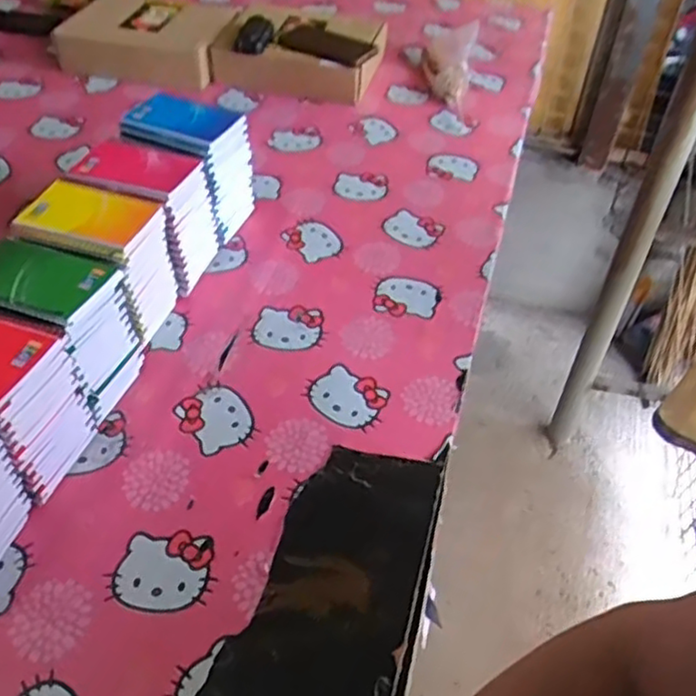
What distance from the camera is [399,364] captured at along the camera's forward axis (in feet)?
2.58

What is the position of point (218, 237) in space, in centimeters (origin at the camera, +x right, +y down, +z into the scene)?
(-17.0, -14.5, 91.3)

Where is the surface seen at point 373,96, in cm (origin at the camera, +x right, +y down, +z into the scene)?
(4.7, -45.6, 126.2)

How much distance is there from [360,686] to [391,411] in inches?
11.22

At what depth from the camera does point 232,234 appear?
93.8cm

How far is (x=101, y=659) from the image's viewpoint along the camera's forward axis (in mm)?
552

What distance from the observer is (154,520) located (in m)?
0.64

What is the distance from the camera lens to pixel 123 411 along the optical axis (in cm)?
72.6

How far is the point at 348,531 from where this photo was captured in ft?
2.11

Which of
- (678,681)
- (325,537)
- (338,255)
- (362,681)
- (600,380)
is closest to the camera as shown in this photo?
(678,681)

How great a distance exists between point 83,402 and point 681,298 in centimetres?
176.3

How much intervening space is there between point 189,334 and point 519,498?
4.058 feet

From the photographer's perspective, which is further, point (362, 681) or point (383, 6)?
point (383, 6)

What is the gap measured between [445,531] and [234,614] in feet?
3.96

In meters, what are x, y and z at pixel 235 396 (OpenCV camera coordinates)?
(-0.121, 0.052, 0.748)

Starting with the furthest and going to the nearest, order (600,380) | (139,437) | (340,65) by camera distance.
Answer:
(600,380) > (340,65) > (139,437)

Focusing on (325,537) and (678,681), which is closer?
(678,681)

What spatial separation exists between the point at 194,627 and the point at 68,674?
0.10m

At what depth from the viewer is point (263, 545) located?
624 mm

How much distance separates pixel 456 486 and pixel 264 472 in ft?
3.89

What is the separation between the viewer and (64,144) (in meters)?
1.12

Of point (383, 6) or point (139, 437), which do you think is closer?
point (139, 437)

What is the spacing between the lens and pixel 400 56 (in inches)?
56.43
